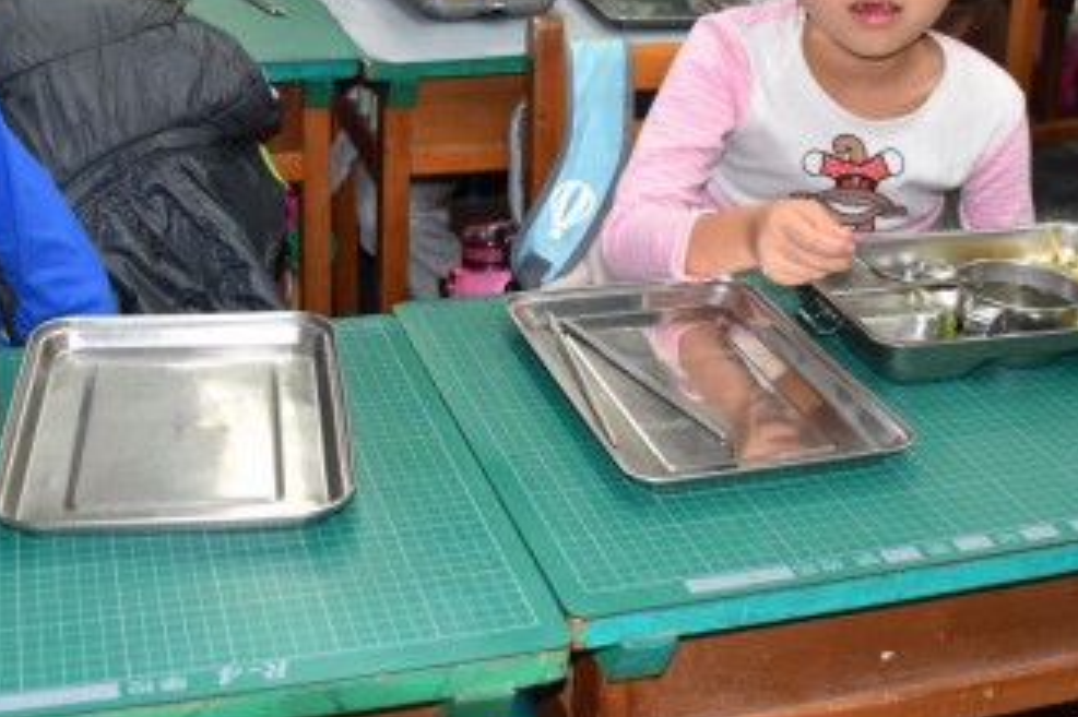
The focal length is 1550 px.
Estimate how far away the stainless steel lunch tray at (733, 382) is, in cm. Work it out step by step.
Endpoints: (507, 302), (909, 443)
Actual size ~ 33.3 cm
Size in pixels = sqrt((909 - 507)**2 + (443 - 302)**2) = 426 px
Depth = focal length * actual size / size in pixels = 1550 * 33.3 / 426 = 121.2 cm
